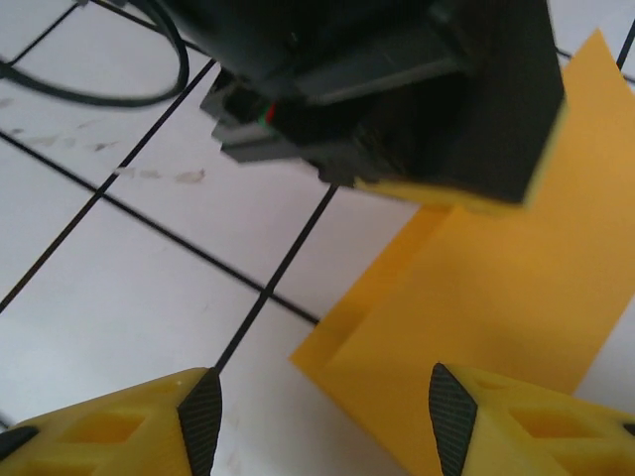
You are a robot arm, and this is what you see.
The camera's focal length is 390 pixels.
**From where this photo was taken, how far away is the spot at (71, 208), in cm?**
19cm

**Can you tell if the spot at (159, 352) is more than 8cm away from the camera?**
Yes

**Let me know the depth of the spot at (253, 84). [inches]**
3in

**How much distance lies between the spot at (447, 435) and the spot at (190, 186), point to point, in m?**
0.16m

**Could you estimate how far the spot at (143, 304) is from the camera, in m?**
0.17m

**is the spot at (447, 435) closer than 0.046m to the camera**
No

